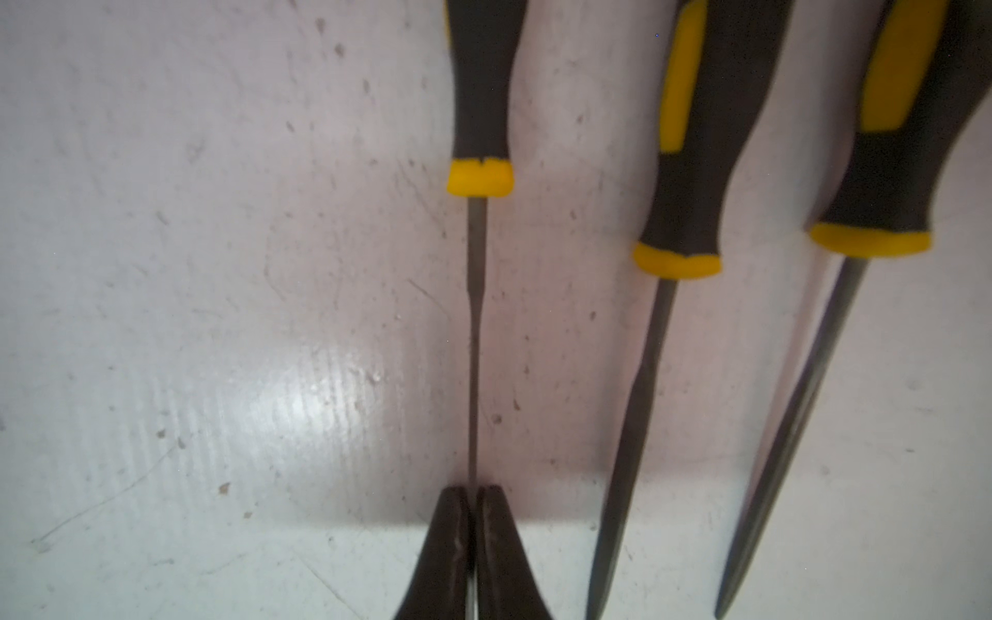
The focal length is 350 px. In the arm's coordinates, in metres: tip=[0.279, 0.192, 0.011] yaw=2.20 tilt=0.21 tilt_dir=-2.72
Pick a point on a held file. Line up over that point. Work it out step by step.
Held file: at (473, 331)
Spot straight below the gripper: (481, 502)
Gap right in the picture ≈ -0.002 m
Gap up in the picture ≈ 0.046 m
Picture right, in the arm's axes = (cos(yaw), sin(yaw)) = (cos(2.20), sin(2.20)) = (-0.589, 0.808)
Picture up, in the arm's axes = (-sin(yaw), cos(yaw)) = (-0.808, -0.589)
Move = gap right · picture right + gap up · picture up = -0.002 · (-0.589, 0.808) + 0.046 · (-0.808, -0.589) = (-0.036, -0.029) m
Goal = tip + move = (0.279, 0.192) + (-0.036, -0.029) = (0.243, 0.163) m
Distance to move = √((-0.036)² + (-0.029)²) = 0.046 m
Lined up before the move (within 0.02 m)? 0.046 ≥ 0.02, so no
